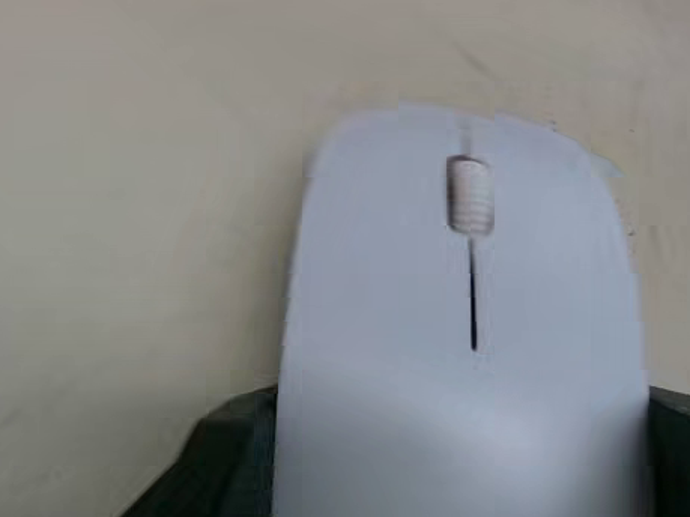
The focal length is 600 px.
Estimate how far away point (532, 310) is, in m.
0.10
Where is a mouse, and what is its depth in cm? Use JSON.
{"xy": [463, 507], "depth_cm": 8.0}
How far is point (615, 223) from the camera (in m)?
0.11
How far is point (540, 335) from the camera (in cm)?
9.3
